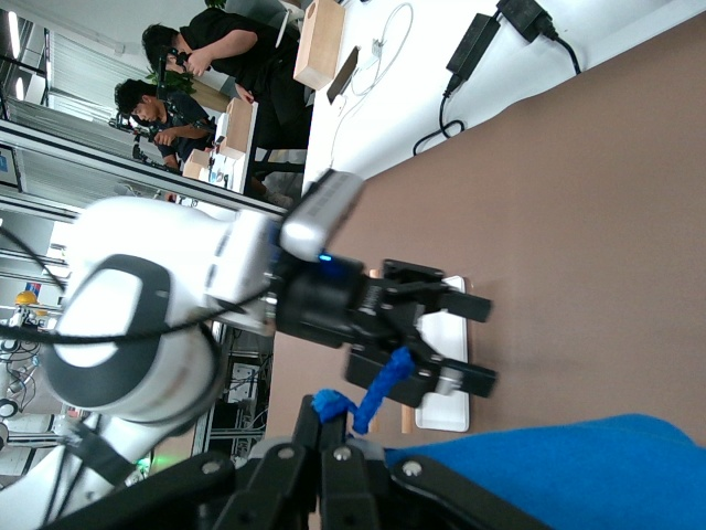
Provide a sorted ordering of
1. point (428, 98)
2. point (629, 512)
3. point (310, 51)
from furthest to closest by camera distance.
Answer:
point (310, 51) > point (428, 98) > point (629, 512)

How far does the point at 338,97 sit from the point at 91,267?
3.431 ft

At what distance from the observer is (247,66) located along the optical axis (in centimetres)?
220.5

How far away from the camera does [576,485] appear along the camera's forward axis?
12.9 cm

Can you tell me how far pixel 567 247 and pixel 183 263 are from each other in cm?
47.8

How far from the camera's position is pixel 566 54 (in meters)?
0.63

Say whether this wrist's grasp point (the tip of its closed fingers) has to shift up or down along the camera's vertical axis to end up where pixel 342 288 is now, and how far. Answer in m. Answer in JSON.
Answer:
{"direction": "up", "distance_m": 0.042}

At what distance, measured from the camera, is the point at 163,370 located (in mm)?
317

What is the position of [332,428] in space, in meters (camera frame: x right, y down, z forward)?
(-0.007, 0.051, 0.135)

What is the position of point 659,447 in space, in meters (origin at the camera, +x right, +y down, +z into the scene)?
(0.102, 0.061, 0.143)

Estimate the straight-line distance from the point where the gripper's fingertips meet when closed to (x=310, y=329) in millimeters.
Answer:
184

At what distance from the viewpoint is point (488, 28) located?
755mm

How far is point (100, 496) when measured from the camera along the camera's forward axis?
1.243 feet

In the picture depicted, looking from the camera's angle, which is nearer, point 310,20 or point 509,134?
point 509,134

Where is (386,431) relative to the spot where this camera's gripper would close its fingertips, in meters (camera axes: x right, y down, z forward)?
(0.066, 0.237, 0.606)

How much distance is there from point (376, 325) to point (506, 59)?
2.007ft

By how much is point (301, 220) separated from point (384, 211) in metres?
0.63

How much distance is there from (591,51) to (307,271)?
1.787 ft

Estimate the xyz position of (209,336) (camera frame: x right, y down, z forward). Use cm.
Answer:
(-12.6, 5.9, 36.5)

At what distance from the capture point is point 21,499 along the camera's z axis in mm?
374

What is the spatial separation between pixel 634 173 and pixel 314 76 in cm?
103.1

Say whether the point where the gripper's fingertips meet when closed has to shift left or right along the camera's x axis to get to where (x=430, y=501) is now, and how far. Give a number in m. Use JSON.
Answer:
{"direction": "right", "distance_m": 0.028}

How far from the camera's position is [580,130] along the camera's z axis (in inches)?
23.08

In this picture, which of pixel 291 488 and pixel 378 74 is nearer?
pixel 291 488

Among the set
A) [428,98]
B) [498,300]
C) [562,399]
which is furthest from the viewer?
[428,98]

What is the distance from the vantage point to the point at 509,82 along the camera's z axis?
0.71 meters

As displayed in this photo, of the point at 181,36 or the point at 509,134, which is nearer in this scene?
the point at 509,134
